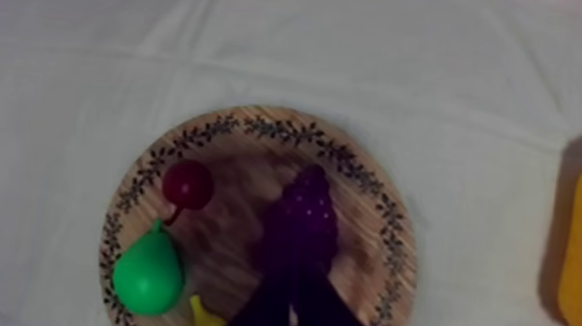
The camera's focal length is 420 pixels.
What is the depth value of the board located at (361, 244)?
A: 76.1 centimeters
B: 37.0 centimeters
B
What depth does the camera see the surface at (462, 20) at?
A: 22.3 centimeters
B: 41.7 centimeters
B
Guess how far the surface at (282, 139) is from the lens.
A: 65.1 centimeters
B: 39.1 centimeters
B
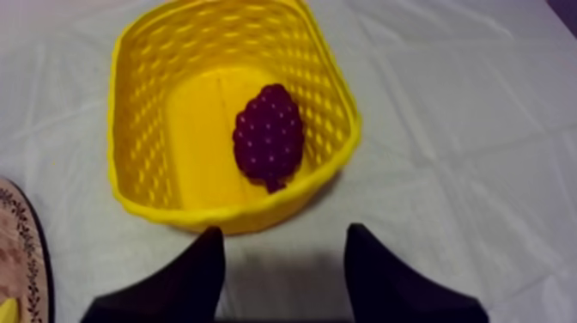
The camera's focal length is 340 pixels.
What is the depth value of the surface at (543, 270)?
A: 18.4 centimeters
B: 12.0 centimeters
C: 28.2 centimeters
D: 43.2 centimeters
C
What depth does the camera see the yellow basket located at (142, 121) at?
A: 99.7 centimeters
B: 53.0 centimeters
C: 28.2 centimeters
C
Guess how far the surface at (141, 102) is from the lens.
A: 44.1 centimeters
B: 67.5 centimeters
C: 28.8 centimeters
C
